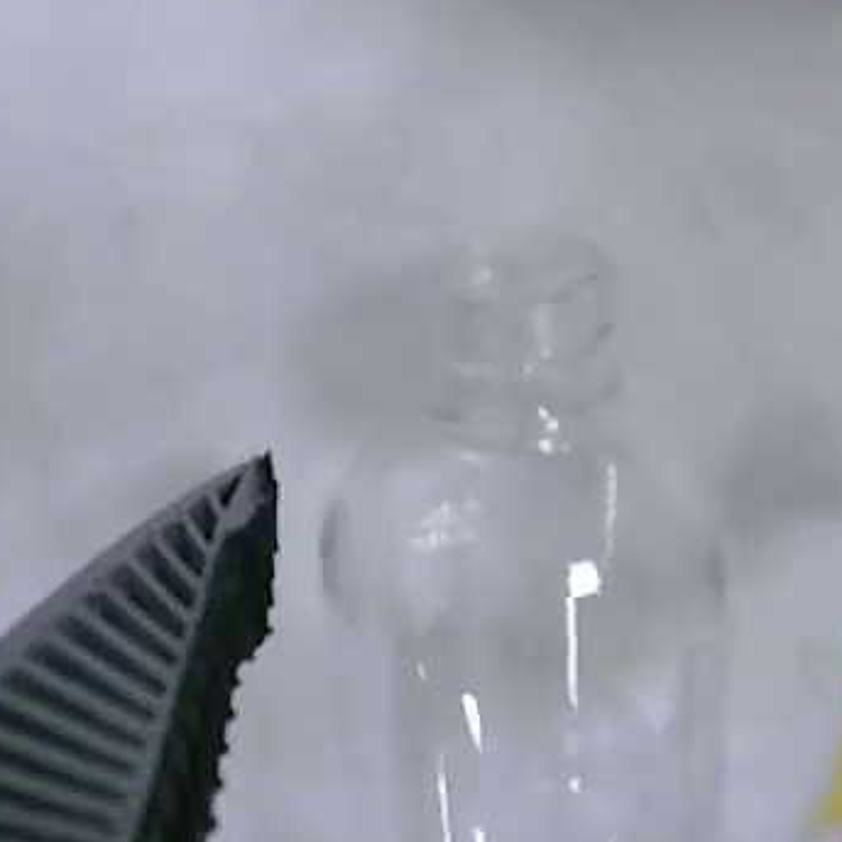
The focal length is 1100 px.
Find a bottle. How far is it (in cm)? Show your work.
Pixel: (527, 627)
Opposite edges: (324, 573), (723, 573)
Apparent size = 723 - 324 = 399 px
Actual size ~ 5.1 cm
Depth = focal length * actual size / apparent size = 1100 * 5.1 / 399 = 14.1 cm
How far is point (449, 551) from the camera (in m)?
0.14
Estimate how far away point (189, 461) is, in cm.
13.6
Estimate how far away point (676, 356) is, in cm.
12.8
